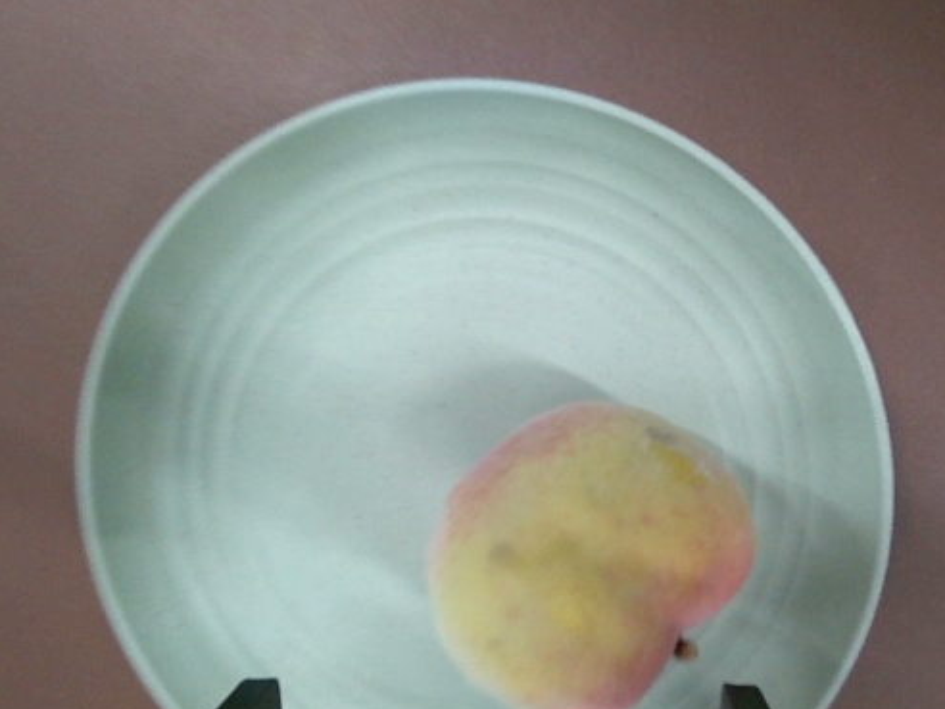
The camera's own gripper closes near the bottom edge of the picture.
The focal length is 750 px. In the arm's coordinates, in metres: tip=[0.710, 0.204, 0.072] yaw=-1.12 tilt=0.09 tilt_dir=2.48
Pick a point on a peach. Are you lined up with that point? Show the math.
Peach: at (588, 565)
Going straight down, the gripper lands at: (513, 677)
Offset right in the image ≈ 0.017 m
Offset up in the image ≈ 0.028 m
Image right, in the arm's axes = (cos(yaw), sin(yaw)) = (cos(-1.12), sin(-1.12)) = (0.436, -0.900)
Image up, in the arm's axes = (-sin(yaw), cos(yaw)) = (0.900, 0.436)
Move = offset right * image right + offset up * image up = 0.017 * (0.436, -0.900) + 0.028 * (0.900, 0.436) = (0.033, -0.003) m
Goal = tip + move = (0.710, 0.204) + (0.033, -0.003) = (0.743, 0.201) m
Length of the move = sqrt(0.033^2 + (-0.003)^2) = 0.033 m
Lined up (within 0.02 m)? 0.033 >= 0.02, so no
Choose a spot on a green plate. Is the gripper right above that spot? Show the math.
Green plate: at (281, 350)
Going straight down, the gripper lands at: (513, 677)
Offset right in the image ≈ -0.077 m
Offset up in the image ≈ 0.075 m
Image right, in the arm's axes = (cos(yaw), sin(yaw)) = (cos(-1.12), sin(-1.12)) = (0.436, -0.900)
Image up, in the arm's axes = (-sin(yaw), cos(yaw)) = (0.900, 0.436)
Move = offset right * image right + offset up * image up = -0.077 * (0.436, -0.900) + 0.075 * (0.900, 0.436) = (0.034, 0.102) m
Goal = tip + move = (0.710, 0.204) + (0.034, 0.102) = (0.744, 0.306) m
Length of the move = sqrt(0.034^2 + 0.102^2) = 0.108 m
Lined up (within 0.02 m)? 0.108 >= 0.02, so no
